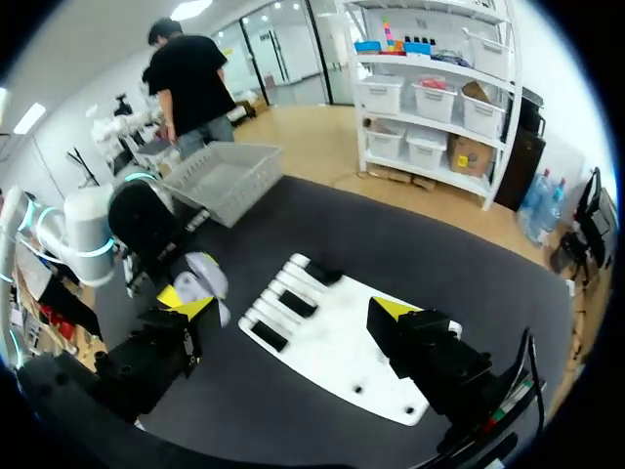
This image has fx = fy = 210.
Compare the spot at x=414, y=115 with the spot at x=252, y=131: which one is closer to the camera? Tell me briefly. The spot at x=414, y=115 is in front.
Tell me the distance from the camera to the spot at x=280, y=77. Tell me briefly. Approximately 3.23 m.
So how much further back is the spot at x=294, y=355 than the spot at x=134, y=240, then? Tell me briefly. 0.07 m more distance.
